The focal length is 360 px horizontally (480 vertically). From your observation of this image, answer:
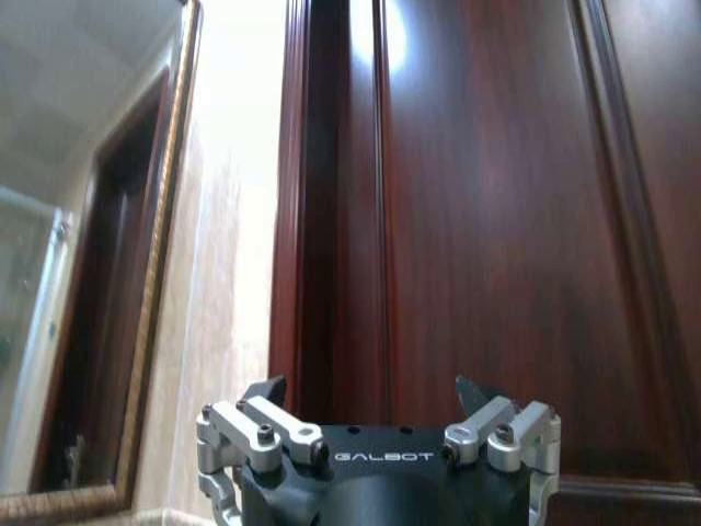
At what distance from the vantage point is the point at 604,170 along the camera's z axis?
53.3 centimetres

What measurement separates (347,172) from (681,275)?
2.056 ft

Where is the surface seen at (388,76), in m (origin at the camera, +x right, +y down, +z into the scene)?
(0.084, -0.346, 0.863)

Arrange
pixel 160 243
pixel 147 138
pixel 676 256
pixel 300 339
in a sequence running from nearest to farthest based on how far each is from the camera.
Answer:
pixel 676 256 → pixel 300 339 → pixel 160 243 → pixel 147 138

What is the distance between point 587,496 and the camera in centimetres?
45.2

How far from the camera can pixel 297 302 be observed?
0.709 m

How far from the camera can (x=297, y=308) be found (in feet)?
2.314

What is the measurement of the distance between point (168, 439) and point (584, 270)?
920 mm

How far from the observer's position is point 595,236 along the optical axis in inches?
20.50

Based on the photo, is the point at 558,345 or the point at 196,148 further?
the point at 196,148

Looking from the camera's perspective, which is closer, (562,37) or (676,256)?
(676,256)

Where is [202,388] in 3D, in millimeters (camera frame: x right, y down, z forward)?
(-360, 216, 850)

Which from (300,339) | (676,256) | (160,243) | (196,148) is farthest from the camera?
(196,148)

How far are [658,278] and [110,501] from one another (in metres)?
1.012

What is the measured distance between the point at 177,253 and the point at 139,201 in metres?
0.849

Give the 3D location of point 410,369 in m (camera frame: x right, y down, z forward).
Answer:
(0.104, 0.140, 0.653)

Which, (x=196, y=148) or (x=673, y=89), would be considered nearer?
(x=673, y=89)

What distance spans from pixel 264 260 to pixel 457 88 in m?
0.501

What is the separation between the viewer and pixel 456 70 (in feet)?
2.446

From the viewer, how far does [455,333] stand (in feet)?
2.030

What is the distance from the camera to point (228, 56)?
1.154 meters

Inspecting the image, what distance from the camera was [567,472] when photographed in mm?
476

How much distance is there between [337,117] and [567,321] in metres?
0.643
